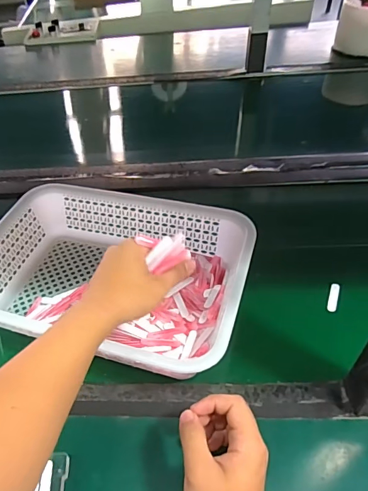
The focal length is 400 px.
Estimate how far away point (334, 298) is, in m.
0.557
